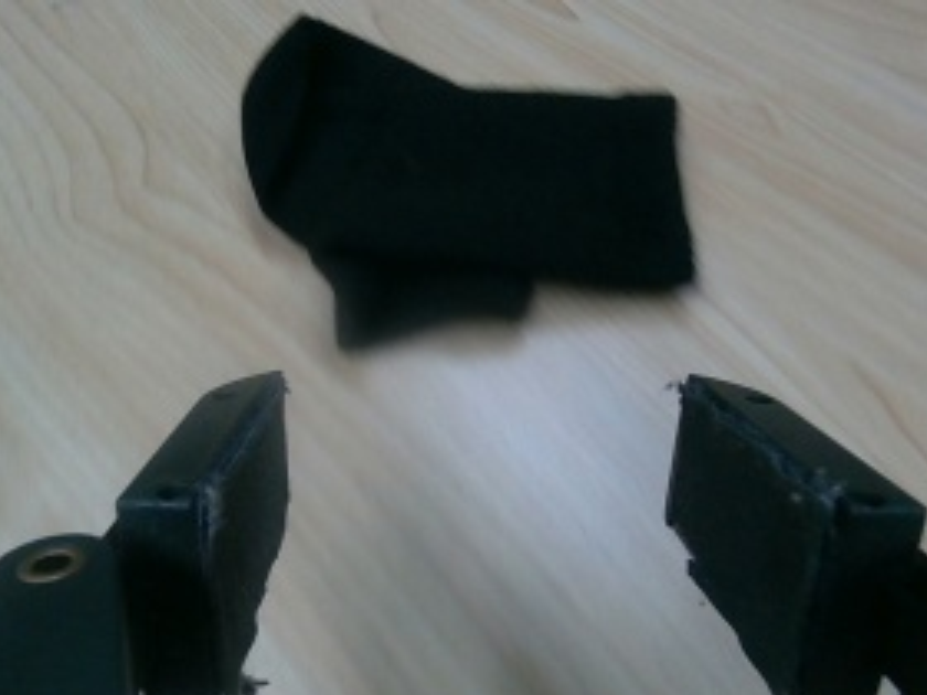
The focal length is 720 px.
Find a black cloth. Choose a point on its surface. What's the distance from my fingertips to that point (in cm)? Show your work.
Where the fingertips would meet: at (466, 438), depth ~ 11.2 cm
Black cloth: at (451, 190), depth ~ 20.0 cm
Forward = object depth - fingertip depth = 20.0 - 11.2 = 8.8 cm
Right of the fingertips ~ 0.3 cm
Down from the fingertips ~ -6.4 cm
Distance = sqrt(forward**2 + right**2 + down**2) = sqrt(8.8**2 + 0.3**2 + (-6.4)**2) = 10.9 cm
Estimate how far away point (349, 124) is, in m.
0.22
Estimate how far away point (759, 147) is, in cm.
22.3
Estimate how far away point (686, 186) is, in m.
0.22
